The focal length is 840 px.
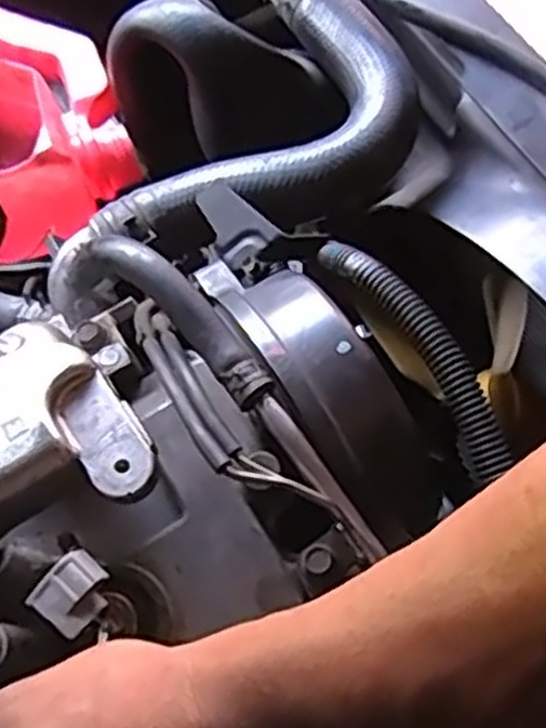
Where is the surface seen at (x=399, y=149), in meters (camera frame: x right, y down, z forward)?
(0.076, -0.128, 0.495)

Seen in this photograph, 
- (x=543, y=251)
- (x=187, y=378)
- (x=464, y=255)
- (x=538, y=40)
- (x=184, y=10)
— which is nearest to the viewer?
(x=187, y=378)

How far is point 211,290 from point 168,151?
0.252 meters

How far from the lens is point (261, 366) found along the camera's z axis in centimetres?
36.3

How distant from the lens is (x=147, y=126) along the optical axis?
0.638 meters

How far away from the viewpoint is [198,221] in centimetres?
49.4

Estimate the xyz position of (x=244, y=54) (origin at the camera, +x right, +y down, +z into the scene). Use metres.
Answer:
(-0.018, -0.212, 0.578)

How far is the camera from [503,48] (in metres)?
0.485

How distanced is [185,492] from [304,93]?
385 mm

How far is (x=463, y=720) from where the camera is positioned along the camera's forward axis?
18.8cm

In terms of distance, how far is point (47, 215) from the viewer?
61.4 cm

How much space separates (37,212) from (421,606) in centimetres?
48.3

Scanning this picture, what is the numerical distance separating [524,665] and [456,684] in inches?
0.69

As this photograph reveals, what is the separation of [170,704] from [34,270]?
399mm

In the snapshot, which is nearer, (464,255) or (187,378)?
(187,378)

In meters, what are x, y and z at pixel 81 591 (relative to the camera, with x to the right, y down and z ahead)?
(-0.071, 0.086, 0.326)

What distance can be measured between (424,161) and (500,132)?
0.288 feet

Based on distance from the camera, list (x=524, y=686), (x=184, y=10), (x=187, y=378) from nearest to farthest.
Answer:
(x=524, y=686)
(x=187, y=378)
(x=184, y=10)

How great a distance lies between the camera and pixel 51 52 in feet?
2.184

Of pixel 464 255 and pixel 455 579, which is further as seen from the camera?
pixel 464 255

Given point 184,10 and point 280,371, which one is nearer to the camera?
point 280,371

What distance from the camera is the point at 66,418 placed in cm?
35.0

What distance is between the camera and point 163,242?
1.608ft
